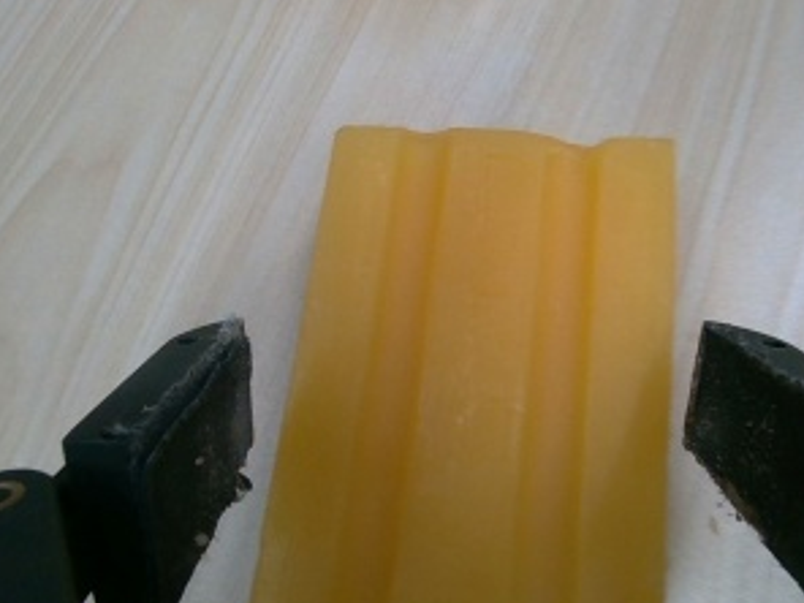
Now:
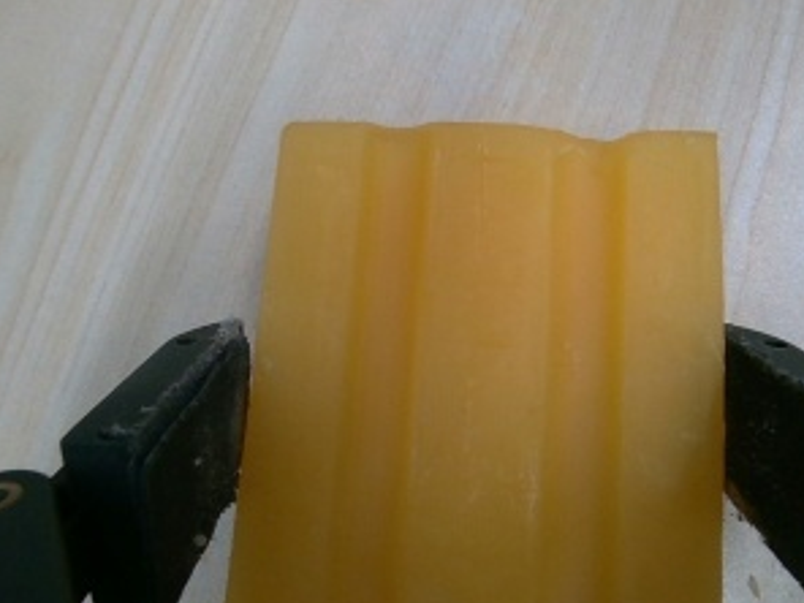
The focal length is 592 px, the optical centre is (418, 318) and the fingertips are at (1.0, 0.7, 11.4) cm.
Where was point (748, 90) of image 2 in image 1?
[718, 119]
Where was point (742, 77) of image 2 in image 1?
[714, 108]
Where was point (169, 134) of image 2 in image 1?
[242, 144]
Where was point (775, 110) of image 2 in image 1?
[741, 135]
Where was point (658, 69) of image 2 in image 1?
[643, 100]
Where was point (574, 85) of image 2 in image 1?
[573, 112]
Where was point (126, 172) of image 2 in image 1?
[205, 172]
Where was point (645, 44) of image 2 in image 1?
[633, 81]
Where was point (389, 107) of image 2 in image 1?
[421, 127]
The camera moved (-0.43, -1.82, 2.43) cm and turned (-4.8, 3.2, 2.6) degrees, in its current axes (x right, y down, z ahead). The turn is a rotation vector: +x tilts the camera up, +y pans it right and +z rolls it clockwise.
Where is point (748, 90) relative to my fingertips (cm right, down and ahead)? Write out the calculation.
Match in image 1: (718, 119)
Lens distortion: small
Corrected for the turn = (718, 119) rotated by (4.8, -3.2, -2.6) degrees = (676, 55)
Disparity in x = 676 - 748 = -72 px
Pixels from centre = 676 - 418 = 258 px
Depth = (focal length × move right - pixels from centre × move ahead) / disparity = (592 × (-0.43) - 258 × 2.43) / (-72) = (-254.56 - 626.94) / (-72) = -881.5 / (-72) = 12.2 cm
Right of the camera = (x - centre x) × depth / focal length = (748 - 418) × 12.2 / 592 = 6.8 cm
Down from the camera = (y - centre y) × depth / focal length = (90 - 318) × 12.2 / 592 = -4.7 cm
From the fingertips = (right, down, depth) - fingertips = (6.8, -4.7, 12.2) - (1.0, 0.7, 11.4) = (5.8, -5.4, 0.8) cm
Would the fingertips close on that exact spot? no
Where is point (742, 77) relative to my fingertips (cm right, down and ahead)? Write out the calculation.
Match in image 1: (714, 108)
Lens distortion: small
Corrected for the turn = (714, 108) rotated by (4.8, -3.2, -2.6) degrees = (672, 44)
Disparity in x = 672 - 742 = -70 px
Pixels from centre = 672 - 418 = 254 px
Depth = (focal length × move right - pixels from centre × move ahead) / disparity = (592 × (-0.43) - 254 × 2.43) / (-70) = (-254.56 - 617.22) / (-70) = -871.78 / (-70) = 12.5 cm
Right of the camera = (x - centre x) × depth / focal length = (742 - 418) × 12.5 / 592 = 6.8 cm
Down from the camera = (y - centre y) × depth / focal length = (77 - 318) × 12.5 / 592 = -5.1 cm
From the fingertips = (right, down, depth) - fingertips = (6.8, -5.1, 12.5) - (1.0, 0.7, 11.4) = (5.8, -5.8, 1.1) cm
Would the fingertips close on that exact spot? no
